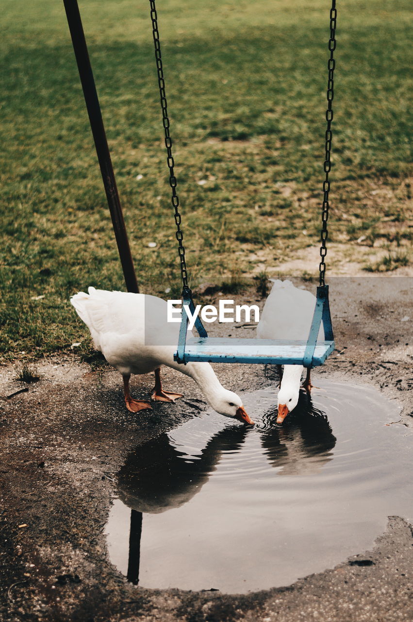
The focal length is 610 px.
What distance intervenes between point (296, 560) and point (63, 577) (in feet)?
4.15

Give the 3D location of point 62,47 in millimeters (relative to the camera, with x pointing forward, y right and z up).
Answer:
(15234, -3611, 6605)

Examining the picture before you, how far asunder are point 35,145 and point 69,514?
27.8 ft

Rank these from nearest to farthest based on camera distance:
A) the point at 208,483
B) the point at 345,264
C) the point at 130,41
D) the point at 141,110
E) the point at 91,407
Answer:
1. the point at 208,483
2. the point at 91,407
3. the point at 345,264
4. the point at 141,110
5. the point at 130,41

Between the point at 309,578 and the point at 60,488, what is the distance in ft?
5.53

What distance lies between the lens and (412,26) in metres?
15.0

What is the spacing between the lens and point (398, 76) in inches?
484

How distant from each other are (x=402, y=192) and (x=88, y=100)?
16.5ft

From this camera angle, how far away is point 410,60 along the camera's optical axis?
13016 mm

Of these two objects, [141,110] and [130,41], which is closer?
[141,110]

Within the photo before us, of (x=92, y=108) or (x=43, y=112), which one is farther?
(x=43, y=112)

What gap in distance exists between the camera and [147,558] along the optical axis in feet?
11.1

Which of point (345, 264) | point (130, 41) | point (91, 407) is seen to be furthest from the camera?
point (130, 41)

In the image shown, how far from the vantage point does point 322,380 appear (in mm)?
4965

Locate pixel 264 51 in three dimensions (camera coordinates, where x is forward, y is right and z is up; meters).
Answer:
(14.20, 1.36, 6.08)

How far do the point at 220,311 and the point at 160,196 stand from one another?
3.42 meters

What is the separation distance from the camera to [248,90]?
1218 cm

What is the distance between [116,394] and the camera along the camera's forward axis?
16.2 feet

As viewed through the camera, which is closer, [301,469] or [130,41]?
[301,469]

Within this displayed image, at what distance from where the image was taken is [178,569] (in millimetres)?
3303

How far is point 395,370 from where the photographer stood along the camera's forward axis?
4992 mm

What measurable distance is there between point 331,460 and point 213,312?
2317 millimetres

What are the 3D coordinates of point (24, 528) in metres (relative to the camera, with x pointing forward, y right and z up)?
(3.62, -1.08, -1.30)
